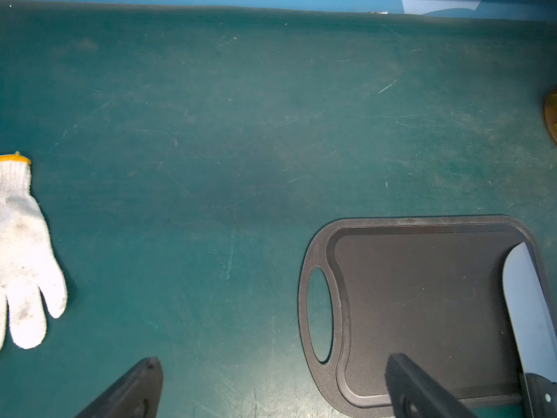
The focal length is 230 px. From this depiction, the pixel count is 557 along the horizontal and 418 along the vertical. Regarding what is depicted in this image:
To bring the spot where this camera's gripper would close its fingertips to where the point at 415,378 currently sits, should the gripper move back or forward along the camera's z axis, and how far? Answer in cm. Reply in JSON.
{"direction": "back", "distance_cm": 1.9}

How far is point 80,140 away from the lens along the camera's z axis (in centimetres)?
28.5

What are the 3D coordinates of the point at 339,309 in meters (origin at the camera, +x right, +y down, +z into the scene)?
(0.069, 0.108, 0.262)

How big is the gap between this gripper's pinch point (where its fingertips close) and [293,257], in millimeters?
181

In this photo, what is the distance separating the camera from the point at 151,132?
295 millimetres

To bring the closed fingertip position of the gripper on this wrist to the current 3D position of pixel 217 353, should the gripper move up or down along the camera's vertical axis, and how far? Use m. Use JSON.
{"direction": "down", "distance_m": 0.089}

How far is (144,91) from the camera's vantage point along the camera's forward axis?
0.309m

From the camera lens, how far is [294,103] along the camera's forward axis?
323 mm

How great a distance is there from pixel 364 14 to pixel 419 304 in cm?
39.7

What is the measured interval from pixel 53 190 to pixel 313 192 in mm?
304

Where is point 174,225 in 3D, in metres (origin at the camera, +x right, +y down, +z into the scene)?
(-0.120, 0.019, 0.270)

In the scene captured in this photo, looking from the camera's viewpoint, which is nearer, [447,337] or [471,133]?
[447,337]

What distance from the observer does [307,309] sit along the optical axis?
26.0 cm

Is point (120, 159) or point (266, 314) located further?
point (120, 159)

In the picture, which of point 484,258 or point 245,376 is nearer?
point 245,376

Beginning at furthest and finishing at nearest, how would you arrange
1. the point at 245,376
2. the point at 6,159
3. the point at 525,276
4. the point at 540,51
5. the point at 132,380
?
the point at 540,51, the point at 525,276, the point at 6,159, the point at 245,376, the point at 132,380

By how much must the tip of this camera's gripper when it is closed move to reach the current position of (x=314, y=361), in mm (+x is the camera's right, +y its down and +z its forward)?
(40, 100, 155)

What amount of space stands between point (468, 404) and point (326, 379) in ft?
0.535

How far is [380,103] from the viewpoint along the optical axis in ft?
1.098

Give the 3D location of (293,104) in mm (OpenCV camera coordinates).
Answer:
(21, -130, 322)

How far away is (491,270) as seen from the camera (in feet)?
0.952

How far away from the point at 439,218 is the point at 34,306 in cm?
46.9

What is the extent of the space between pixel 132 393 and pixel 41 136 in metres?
0.349

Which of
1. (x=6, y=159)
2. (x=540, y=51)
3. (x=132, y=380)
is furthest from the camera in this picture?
(x=540, y=51)

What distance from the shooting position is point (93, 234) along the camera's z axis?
0.260 metres

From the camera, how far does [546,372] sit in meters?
0.265

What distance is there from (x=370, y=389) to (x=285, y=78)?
1.220ft
